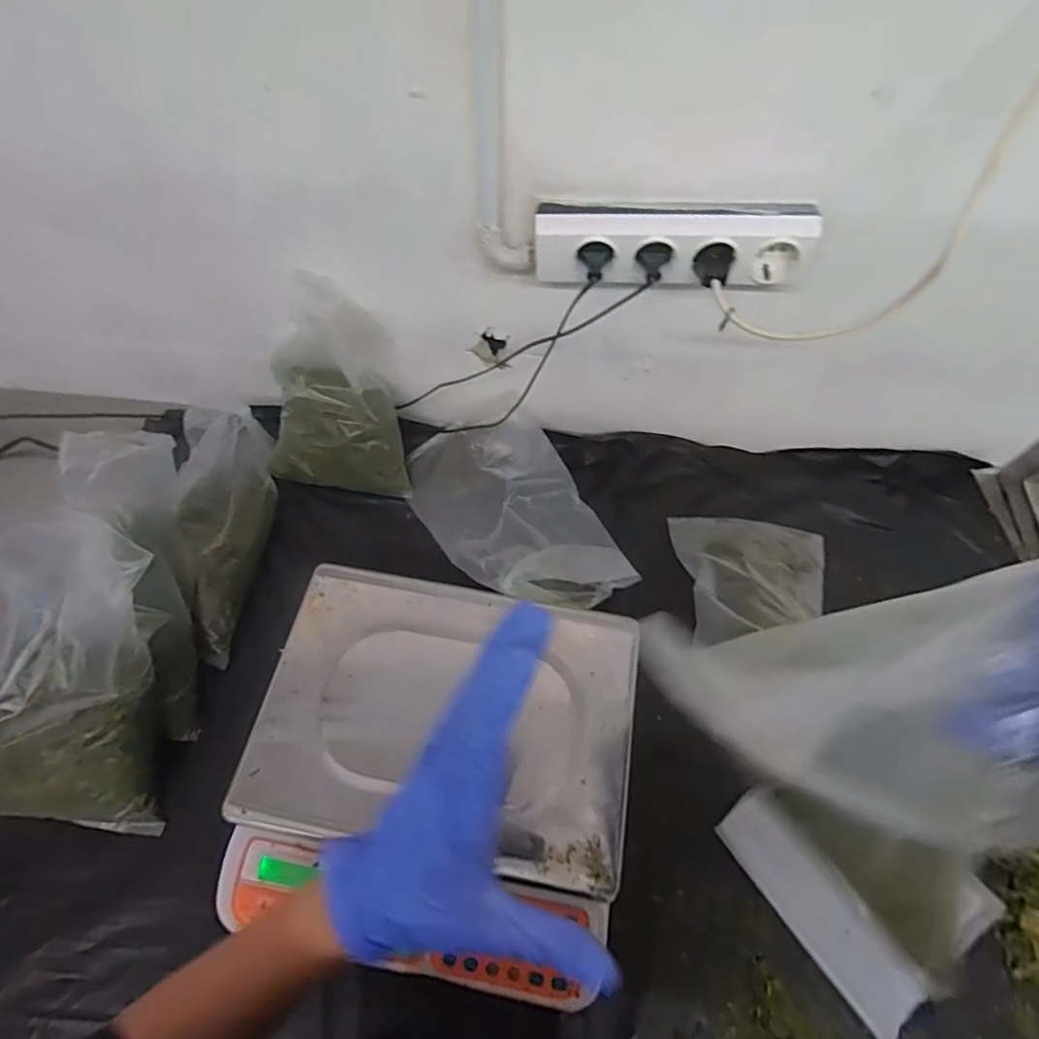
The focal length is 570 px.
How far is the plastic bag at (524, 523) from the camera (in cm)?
67.5
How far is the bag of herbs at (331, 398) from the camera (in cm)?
64.2
